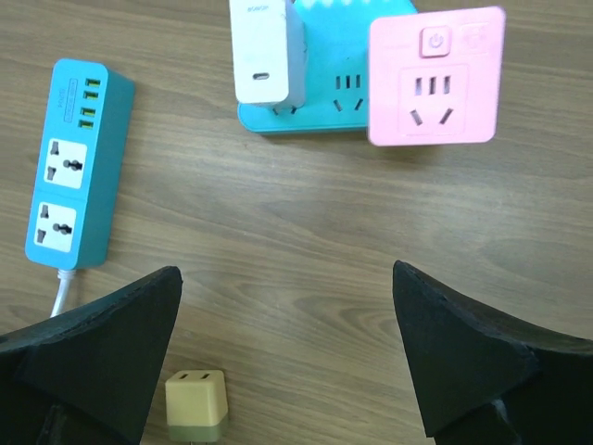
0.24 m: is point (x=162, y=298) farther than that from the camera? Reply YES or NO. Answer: NO
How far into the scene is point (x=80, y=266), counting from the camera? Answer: roughly 0.28 m
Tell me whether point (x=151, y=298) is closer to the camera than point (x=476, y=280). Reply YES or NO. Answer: YES
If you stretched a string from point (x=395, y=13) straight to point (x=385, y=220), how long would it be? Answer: roughly 0.13 m
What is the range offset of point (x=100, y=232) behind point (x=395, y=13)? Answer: roughly 0.07 m
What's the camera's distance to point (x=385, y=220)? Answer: roughly 0.27 m
